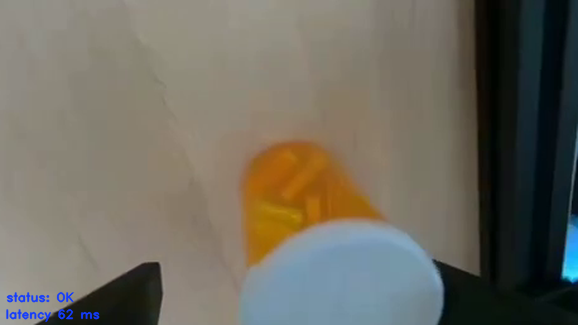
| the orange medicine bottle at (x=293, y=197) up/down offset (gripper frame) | up: 1.8 centimetres |
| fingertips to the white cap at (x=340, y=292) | 2.4 centimetres |
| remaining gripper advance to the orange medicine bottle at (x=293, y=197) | 1.7 centimetres |
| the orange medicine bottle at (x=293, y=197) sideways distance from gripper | right: 0.3 centimetres |
